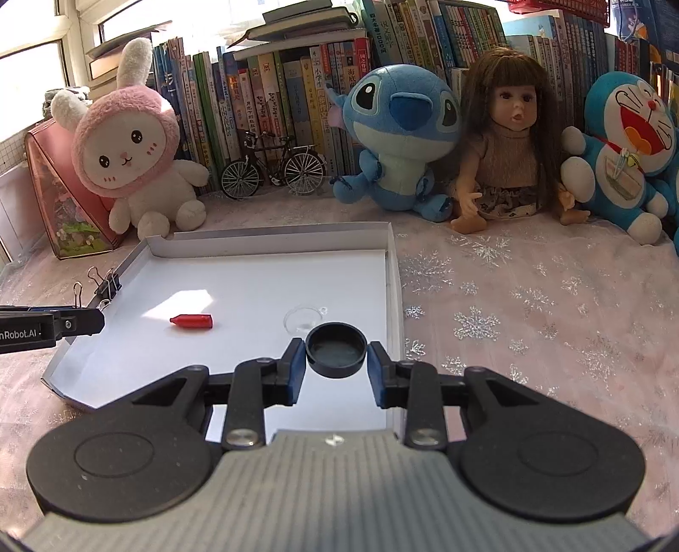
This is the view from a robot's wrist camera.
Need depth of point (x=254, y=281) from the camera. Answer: It's about 305 mm away.
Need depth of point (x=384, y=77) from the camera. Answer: It's about 306 mm away.
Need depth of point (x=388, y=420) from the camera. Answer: It's about 182 mm away.
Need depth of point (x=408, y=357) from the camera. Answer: It's about 224 mm away.
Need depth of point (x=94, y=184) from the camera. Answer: It's about 330 mm away.
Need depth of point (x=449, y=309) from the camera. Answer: It's about 255 mm away.
